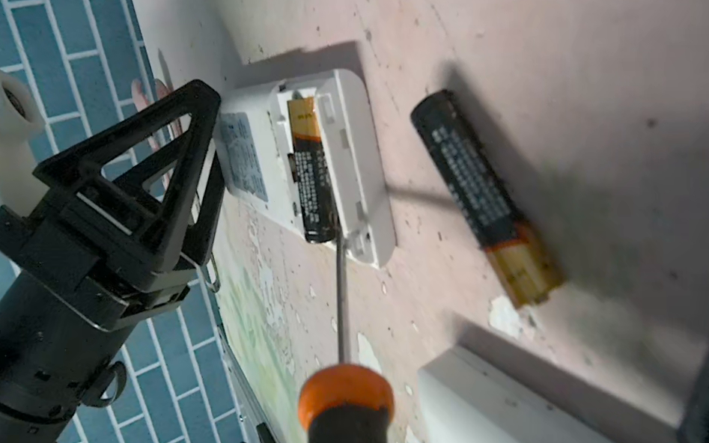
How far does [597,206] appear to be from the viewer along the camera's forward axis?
85 mm

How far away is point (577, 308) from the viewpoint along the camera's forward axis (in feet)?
0.316

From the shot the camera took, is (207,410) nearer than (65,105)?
No

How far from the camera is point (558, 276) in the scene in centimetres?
9.5

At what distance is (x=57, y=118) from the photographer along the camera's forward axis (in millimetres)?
601

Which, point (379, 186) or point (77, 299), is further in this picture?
point (77, 299)

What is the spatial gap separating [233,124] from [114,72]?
0.495m

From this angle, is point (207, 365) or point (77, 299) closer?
point (77, 299)

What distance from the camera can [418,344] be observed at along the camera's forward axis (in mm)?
163

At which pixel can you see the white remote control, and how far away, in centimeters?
(352,151), 14.2 centimeters

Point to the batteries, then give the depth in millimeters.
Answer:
(309, 175), 157 millimeters

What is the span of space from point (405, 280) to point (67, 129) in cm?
59.7

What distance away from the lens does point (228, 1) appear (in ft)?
0.756

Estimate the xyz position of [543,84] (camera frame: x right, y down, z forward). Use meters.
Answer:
(0.032, -0.022, 0.086)

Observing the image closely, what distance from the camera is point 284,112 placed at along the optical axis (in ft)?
0.519

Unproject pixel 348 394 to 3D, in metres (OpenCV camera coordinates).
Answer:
(-0.001, 0.032, 0.104)

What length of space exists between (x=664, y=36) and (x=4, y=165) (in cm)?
24.6

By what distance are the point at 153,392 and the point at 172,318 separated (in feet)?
0.349

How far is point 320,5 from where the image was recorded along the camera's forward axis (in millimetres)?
149

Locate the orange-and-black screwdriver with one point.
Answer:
(343, 417)
